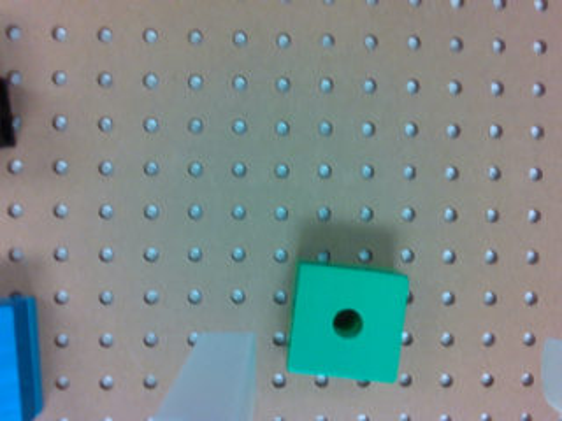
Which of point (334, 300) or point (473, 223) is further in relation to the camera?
point (473, 223)

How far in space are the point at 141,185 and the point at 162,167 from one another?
0.02 m

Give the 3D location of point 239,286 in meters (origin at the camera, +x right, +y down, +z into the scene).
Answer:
(-0.025, 0.046, 0.317)

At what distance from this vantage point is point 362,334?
29.1cm

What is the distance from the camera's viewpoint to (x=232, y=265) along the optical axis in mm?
316

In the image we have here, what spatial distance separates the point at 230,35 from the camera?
0.31m

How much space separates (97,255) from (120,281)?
0.02m

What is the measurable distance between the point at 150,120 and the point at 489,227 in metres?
0.21

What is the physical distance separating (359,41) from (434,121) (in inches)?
2.55

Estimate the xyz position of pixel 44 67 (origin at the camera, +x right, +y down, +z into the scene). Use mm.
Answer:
(-133, -80, 306)

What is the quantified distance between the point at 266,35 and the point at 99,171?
123 millimetres

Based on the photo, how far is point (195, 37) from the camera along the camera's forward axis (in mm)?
311

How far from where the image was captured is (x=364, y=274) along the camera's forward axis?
0.29 metres

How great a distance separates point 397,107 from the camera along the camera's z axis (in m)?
0.32

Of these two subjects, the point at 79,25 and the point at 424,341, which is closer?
the point at 79,25

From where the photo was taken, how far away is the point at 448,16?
31.7 centimetres

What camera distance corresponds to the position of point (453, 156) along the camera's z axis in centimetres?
32.1

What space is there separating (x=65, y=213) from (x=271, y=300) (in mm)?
129

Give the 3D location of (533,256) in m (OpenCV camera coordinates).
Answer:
(0.151, 0.029, 0.327)

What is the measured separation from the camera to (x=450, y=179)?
321mm

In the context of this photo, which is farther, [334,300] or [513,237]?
[513,237]
